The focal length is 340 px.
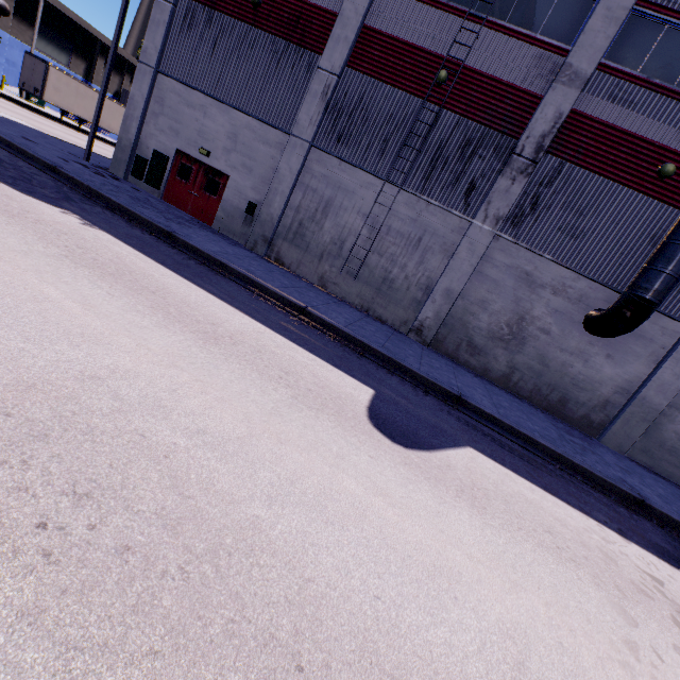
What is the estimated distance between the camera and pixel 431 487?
496 centimetres

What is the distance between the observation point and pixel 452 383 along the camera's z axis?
33.3 feet

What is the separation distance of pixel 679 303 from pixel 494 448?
377 inches

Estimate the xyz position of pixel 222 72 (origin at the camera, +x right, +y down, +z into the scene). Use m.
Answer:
(-4.92, -11.19, 14.24)

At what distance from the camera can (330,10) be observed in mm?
12797

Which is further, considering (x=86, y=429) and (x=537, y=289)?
(x=537, y=289)

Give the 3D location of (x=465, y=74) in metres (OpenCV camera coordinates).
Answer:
(4.45, -9.36, 12.01)

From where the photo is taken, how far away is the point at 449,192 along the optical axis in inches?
501

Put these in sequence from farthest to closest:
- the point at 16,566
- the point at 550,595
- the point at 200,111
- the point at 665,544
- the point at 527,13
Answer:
1. the point at 200,111
2. the point at 527,13
3. the point at 665,544
4. the point at 550,595
5. the point at 16,566

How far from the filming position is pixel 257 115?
14.1 metres

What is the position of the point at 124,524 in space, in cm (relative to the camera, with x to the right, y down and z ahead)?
(-160, 137, 253)

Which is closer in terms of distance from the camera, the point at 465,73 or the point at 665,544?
the point at 665,544

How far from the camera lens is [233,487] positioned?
330cm

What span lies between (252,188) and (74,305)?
37.9 ft

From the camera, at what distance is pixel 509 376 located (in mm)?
13211

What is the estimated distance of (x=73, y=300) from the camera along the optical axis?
16.4ft

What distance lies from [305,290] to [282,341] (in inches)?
209

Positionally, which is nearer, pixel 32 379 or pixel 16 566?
pixel 16 566

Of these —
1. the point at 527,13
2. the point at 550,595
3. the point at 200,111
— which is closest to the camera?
the point at 550,595

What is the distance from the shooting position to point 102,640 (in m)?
1.92

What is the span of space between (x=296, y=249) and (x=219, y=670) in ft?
45.7

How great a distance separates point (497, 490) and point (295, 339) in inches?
198

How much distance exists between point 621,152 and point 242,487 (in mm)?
15008
